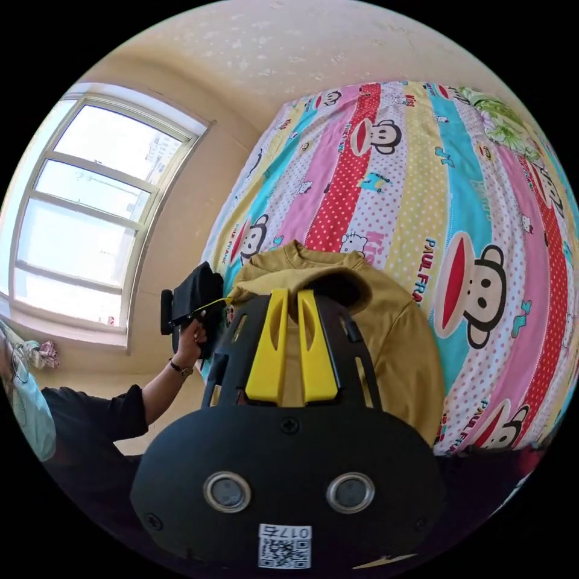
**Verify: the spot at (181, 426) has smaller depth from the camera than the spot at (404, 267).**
yes

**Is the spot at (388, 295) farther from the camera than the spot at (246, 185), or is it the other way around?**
the spot at (246, 185)

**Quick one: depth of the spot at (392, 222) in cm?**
26.1 cm

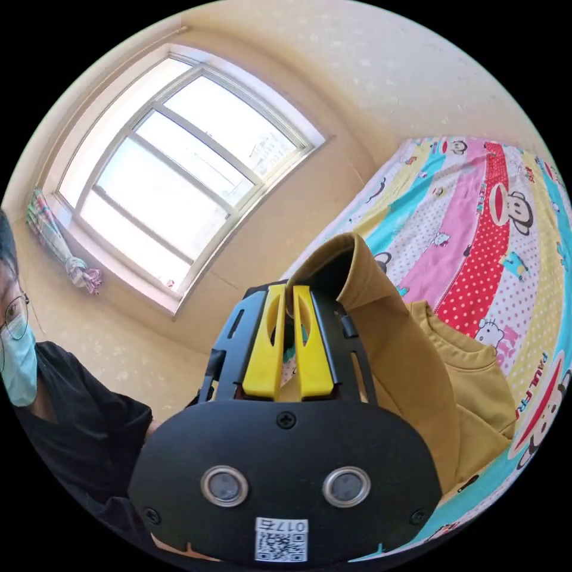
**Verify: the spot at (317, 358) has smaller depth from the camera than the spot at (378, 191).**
yes

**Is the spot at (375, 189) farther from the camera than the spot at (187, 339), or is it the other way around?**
the spot at (187, 339)

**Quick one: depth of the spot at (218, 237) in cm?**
101.5 cm

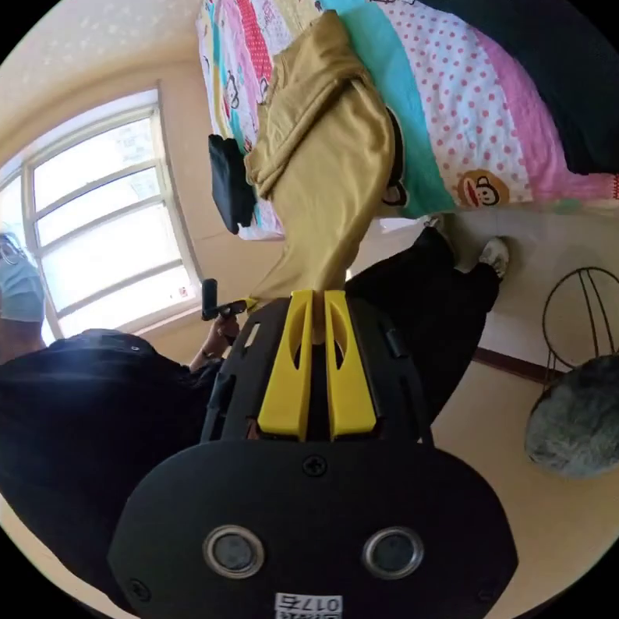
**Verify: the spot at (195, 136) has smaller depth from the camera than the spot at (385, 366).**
no

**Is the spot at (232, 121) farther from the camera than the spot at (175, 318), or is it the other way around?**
the spot at (175, 318)

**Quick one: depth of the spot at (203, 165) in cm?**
106.5 cm

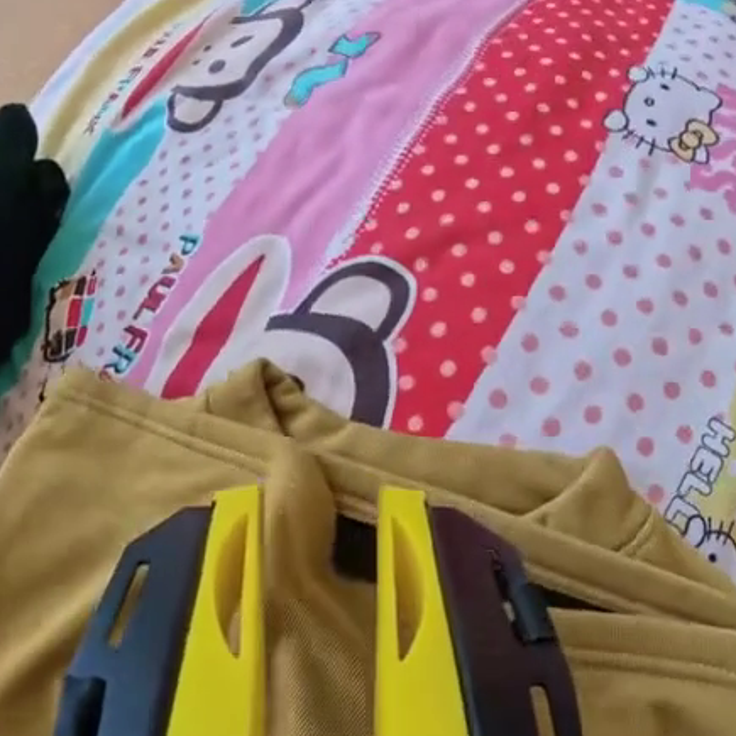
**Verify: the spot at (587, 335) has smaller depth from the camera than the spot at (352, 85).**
yes

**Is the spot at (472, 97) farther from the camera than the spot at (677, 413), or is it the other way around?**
the spot at (472, 97)

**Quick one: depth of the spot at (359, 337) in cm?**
22.0 cm

